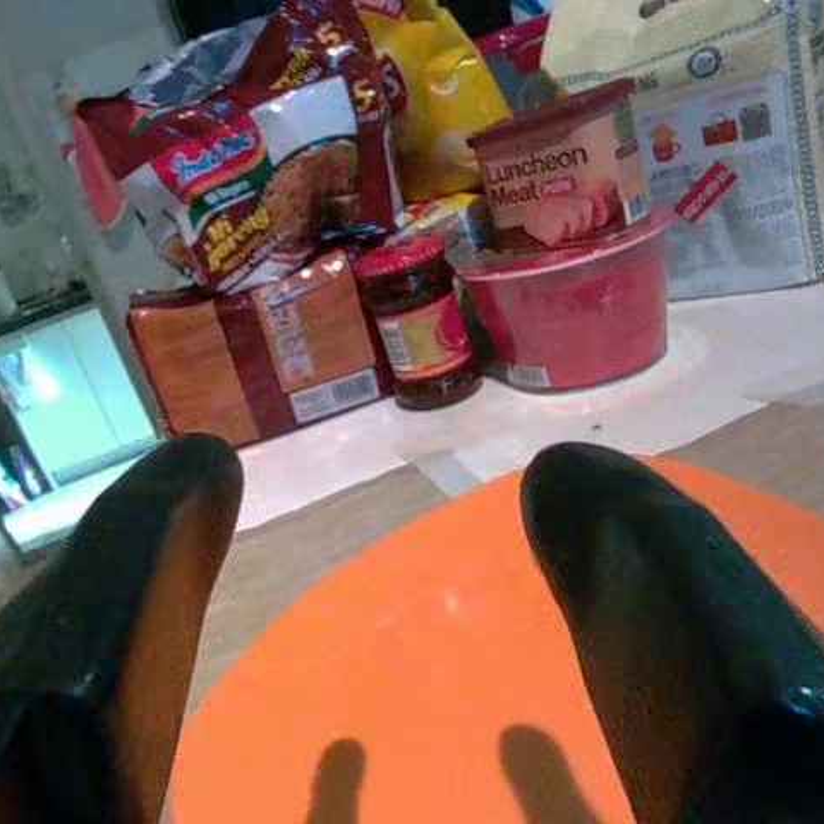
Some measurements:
Input: What's the actual width across the luncheon meat tin?
(1) 0.092m (2) 0.063m
Output: 1
Input: Could you check which is nearer to the camera, the luncheon meat tin or the round orange plate?
(1) the luncheon meat tin (2) the round orange plate
Output: 2
